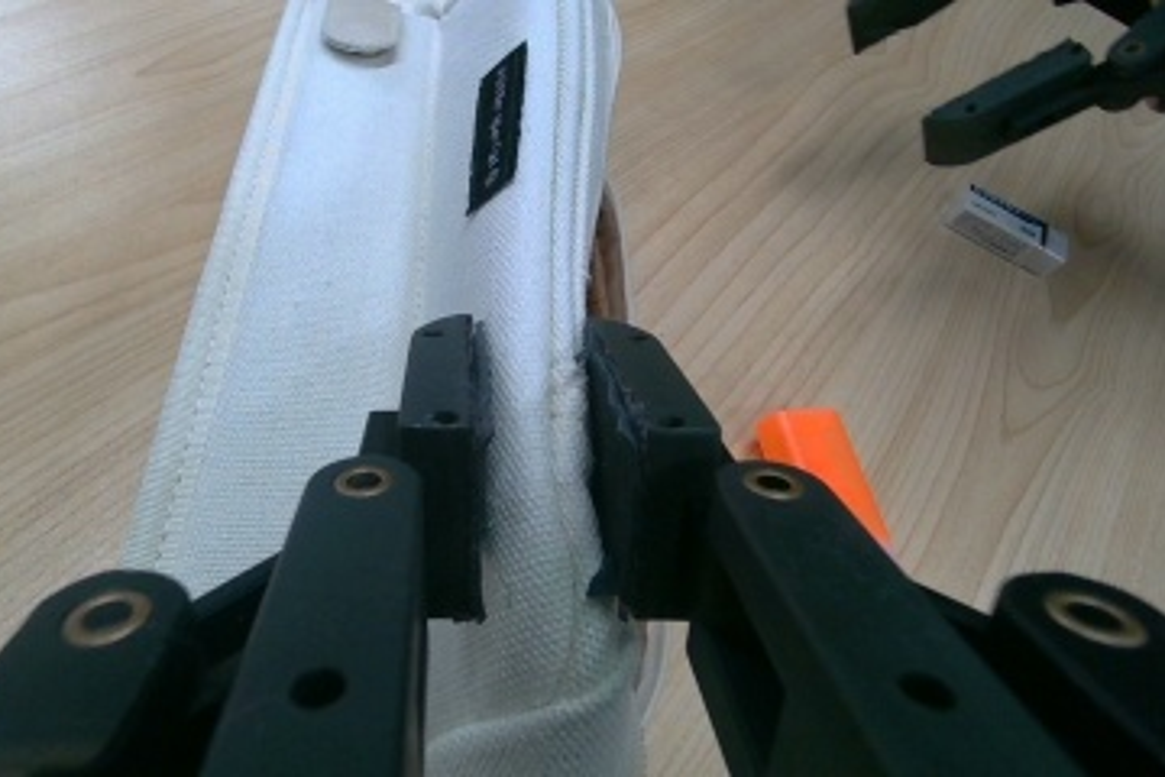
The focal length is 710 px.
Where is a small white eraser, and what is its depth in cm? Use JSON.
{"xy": [991, 221], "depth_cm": 27.0}
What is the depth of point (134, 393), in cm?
17.6
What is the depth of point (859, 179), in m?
0.284
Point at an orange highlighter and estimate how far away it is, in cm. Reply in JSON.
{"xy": [800, 435], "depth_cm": 19.3}
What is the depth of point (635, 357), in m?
0.099
